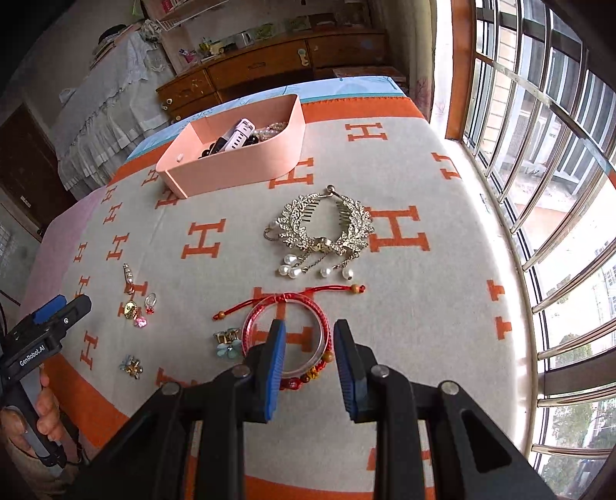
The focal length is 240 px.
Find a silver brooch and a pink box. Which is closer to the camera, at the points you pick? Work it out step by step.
Silver brooch: pixel (356, 221), depth ≈ 17.7 cm
Pink box: pixel (189, 174), depth ≈ 22.0 cm
Depths: 17.7 < 22.0
Closer to the camera: silver brooch
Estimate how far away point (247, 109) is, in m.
0.265
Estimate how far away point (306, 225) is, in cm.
19.0
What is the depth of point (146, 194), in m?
0.292
